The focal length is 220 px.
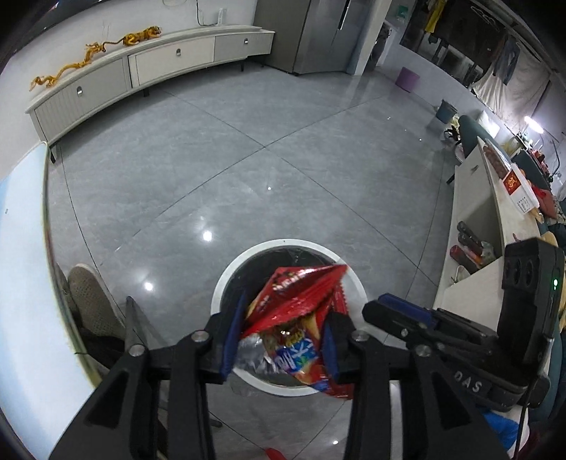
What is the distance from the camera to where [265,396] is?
1.436 ft

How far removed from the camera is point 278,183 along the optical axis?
773mm

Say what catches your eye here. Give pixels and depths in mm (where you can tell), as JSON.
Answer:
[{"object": "long white TV cabinet", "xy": [149, 67]}, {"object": "shoe", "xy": [92, 301]}, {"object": "red snack bag", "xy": [297, 315], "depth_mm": 104}, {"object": "round white-rimmed trash bin", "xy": [226, 280], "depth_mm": 306}]

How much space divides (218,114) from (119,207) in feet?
2.223

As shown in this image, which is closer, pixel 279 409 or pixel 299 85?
pixel 279 409

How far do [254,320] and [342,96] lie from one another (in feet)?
5.914

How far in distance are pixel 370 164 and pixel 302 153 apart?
0.352 meters

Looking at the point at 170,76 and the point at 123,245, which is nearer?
the point at 123,245

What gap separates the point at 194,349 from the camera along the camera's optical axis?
0.070 meters

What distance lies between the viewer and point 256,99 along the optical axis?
43.15 inches

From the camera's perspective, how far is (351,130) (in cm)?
110.3

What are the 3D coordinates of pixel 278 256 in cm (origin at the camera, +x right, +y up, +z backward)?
(-0.2, -3.0, -36.5)

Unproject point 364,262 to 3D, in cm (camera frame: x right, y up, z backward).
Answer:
(27.6, -7.8, -67.6)

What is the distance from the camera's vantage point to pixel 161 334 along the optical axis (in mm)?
462

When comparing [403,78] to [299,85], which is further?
[403,78]

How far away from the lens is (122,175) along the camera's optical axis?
67.4 centimetres

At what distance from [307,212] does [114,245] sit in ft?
2.149

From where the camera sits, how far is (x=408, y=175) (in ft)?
3.292
